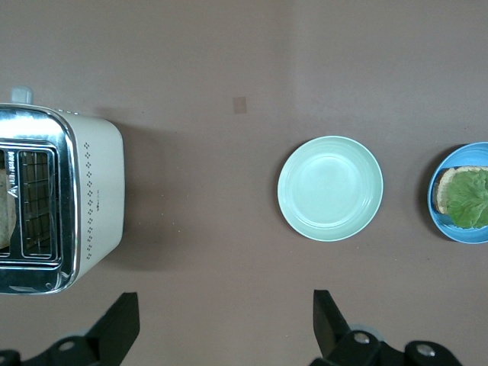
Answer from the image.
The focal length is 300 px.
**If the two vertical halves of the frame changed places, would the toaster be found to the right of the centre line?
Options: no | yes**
yes

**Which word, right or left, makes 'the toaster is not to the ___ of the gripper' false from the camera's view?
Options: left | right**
left

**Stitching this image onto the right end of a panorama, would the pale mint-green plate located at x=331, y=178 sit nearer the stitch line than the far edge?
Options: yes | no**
no

